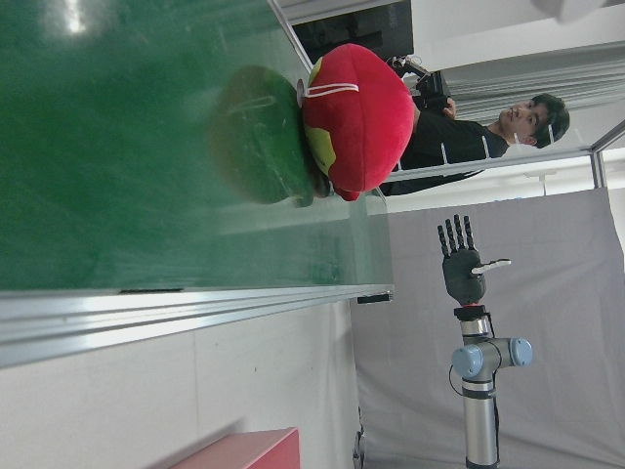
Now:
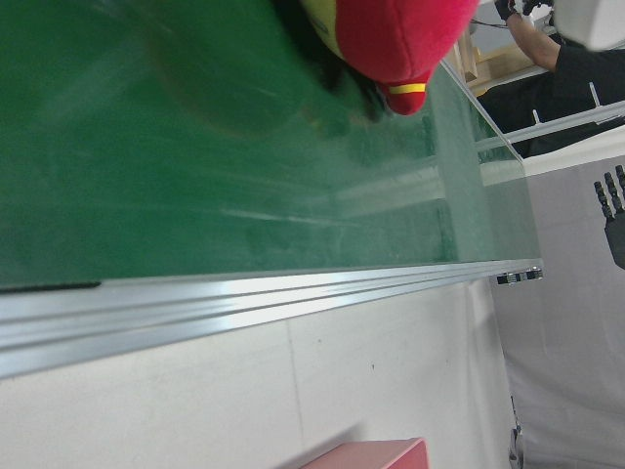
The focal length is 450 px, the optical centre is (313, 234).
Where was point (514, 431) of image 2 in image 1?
[358, 433]
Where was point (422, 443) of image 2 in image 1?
[296, 431]
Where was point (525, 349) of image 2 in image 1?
[373, 361]
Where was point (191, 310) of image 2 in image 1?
[220, 308]
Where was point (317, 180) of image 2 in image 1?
[272, 224]
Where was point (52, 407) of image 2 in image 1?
[12, 388]
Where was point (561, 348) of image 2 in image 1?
[401, 361]
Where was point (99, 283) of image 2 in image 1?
[188, 289]
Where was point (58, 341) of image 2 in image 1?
[174, 321]
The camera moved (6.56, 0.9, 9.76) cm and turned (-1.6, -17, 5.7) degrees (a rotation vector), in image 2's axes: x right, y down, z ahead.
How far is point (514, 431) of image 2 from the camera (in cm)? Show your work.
In image 1: (358, 433)
Lens distortion: small
Corrected for the turn = (358, 433) rotated by (1.6, 17, -5.7) degrees = (521, 421)
Parallax in y = 421 - 431 = -10 px
Pixels from centre = 421 - 234 = 187 px
Depth = (focal length · move down - pixels from centre · move ahead) / parallax = (450 · 0.9 - 187 · 9.76) / (-10) = (405 - 1825.12) / (-10) = -1420.12 / (-10) = 142.0 cm
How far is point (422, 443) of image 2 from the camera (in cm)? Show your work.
In image 1: (296, 431)
Lens distortion: small
Corrected for the turn = (296, 431) rotated by (1.6, 17, -5.7) degrees = (451, 418)
Parallax in x = 451 - 422 = 29 px
Pixels from centre = 451 - 313 = 138 px
Depth = (focal length · move right - pixels from centre · move ahead) / parallax = (450 · 6.56 - 138 · 9.76) / 29 = (2952 - 1346.88) / 29 = 1605.12 / 29 = 55.3 cm
